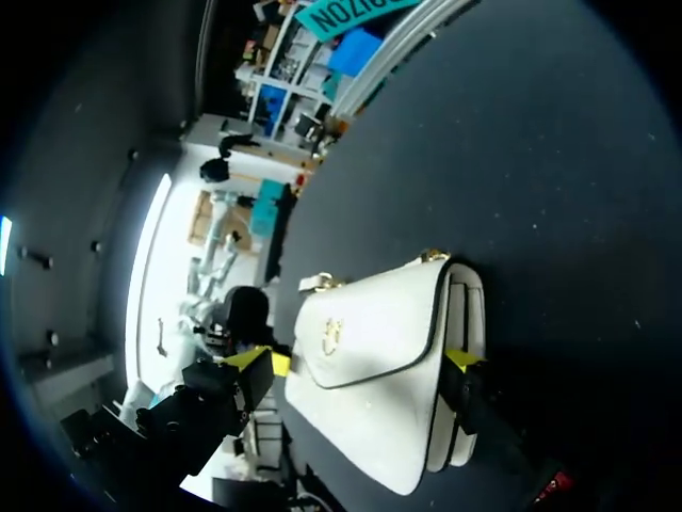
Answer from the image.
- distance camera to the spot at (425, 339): 0.092 m.
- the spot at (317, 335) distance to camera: 0.202 m.
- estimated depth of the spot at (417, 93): 0.226 m.
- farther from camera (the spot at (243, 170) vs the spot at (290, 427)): The spot at (243, 170).
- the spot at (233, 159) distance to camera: 2.965 m.
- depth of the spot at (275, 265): 1.347 m.
